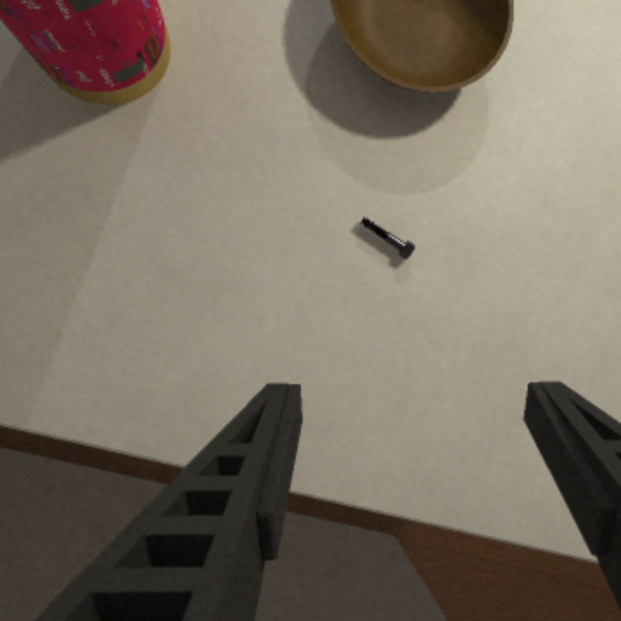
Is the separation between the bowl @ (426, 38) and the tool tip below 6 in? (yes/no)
No
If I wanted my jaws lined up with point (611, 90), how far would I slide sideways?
Right: 15.5 cm
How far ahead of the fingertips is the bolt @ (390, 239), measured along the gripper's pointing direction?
20.1 cm
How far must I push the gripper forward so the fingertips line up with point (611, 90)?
27.8 cm
